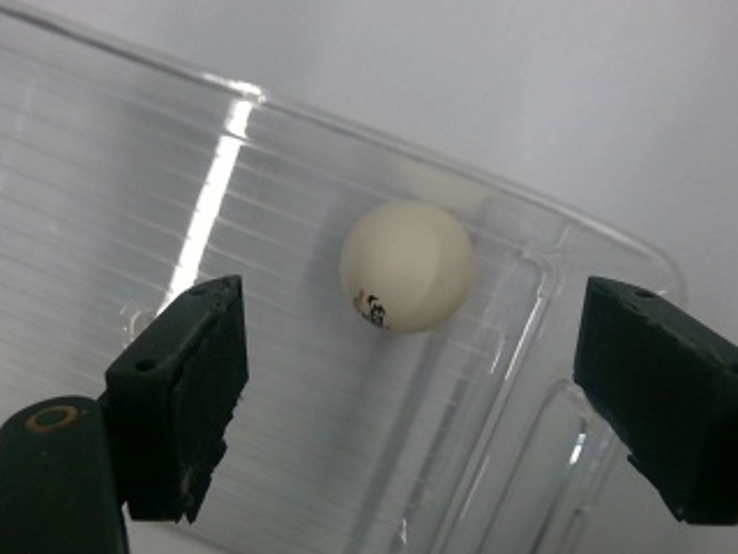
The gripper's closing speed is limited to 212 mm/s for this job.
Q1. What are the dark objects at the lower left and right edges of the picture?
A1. They look like the jaws of the gripper.

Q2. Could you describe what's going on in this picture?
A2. A pale ball with a small dark and reddish print rests in a clear, ribbed plastic container on a light grey surface. Two dark gripper jaws reach in from the left and right sides of the view, with the ball between and above them.

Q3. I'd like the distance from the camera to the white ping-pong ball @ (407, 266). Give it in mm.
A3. 137 millimetres

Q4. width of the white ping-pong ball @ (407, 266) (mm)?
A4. 39 millimetres

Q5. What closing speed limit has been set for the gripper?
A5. 212 mm/s

